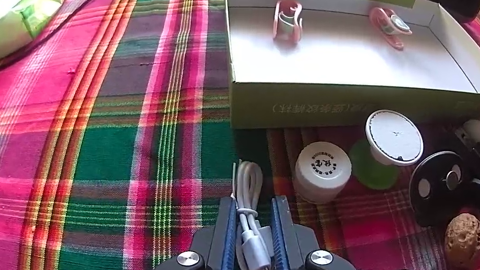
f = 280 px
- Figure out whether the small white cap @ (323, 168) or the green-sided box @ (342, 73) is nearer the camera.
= small white cap
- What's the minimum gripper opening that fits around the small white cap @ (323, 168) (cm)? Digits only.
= 2.5
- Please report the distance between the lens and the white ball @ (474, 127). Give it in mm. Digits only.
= 152
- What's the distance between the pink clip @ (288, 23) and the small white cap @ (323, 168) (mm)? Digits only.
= 131
